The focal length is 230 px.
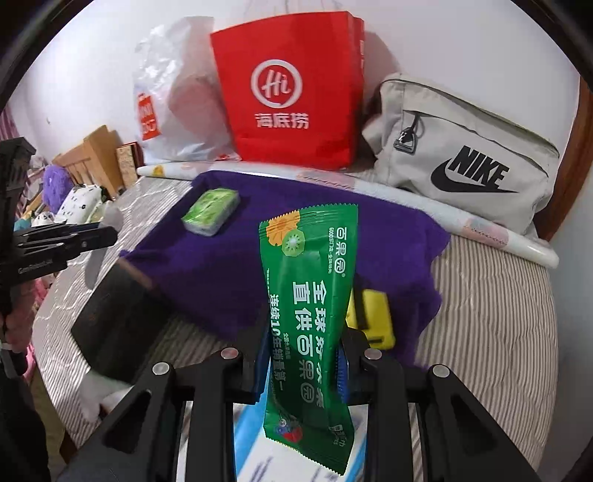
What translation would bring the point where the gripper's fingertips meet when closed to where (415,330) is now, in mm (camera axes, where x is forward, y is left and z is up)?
(41, -97, -31)

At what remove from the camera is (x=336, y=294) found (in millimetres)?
84

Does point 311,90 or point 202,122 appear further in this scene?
point 202,122

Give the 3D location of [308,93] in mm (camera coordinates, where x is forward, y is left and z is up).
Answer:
(277, -11, 232)

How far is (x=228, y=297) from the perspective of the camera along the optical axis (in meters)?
0.233

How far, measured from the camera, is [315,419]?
0.281ft

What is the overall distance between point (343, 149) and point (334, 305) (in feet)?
1.045

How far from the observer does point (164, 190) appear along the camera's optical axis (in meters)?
0.397

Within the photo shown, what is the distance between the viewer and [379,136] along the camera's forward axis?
30.3 cm

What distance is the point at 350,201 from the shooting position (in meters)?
0.282

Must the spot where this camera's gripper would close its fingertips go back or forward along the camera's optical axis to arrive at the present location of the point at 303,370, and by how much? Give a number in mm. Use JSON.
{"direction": "back", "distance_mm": 41}

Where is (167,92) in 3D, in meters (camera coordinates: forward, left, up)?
(0.276, 0.236, 0.281)

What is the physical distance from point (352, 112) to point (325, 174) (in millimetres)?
109

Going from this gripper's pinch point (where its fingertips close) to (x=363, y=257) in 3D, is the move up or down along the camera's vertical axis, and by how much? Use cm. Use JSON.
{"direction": "up", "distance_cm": 3.0}

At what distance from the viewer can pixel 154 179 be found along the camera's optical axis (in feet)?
1.416

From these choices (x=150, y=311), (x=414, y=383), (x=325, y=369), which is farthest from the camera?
(x=150, y=311)

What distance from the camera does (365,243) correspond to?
26.2 centimetres

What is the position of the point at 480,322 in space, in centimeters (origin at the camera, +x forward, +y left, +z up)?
(19.5, -20.8, -8.2)

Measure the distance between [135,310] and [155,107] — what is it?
14.25 inches

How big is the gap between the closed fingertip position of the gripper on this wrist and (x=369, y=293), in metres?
0.097

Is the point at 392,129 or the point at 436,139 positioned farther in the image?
the point at 392,129

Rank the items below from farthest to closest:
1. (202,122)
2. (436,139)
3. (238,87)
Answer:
(202,122) > (238,87) > (436,139)

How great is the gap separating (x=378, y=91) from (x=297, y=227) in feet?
1.111

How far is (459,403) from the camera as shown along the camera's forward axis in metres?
0.048

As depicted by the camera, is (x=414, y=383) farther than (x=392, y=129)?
No

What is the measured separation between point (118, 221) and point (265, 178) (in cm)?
20.8

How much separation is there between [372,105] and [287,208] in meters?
0.242
